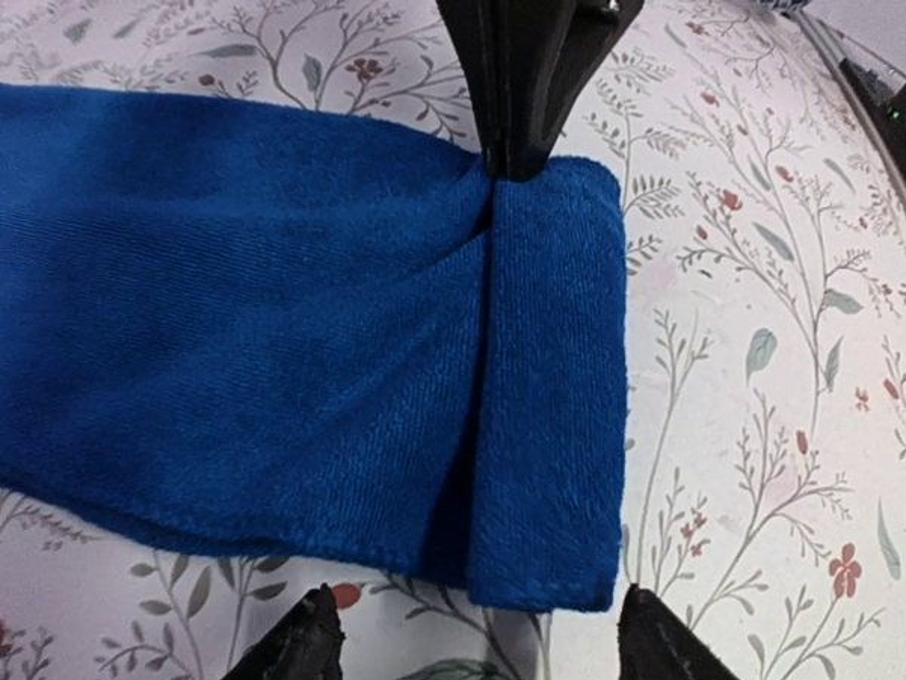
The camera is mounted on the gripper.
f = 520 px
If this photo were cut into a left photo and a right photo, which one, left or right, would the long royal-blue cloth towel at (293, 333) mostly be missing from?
right

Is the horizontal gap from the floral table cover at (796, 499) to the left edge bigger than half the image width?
yes

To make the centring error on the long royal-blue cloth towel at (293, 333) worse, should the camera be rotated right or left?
right

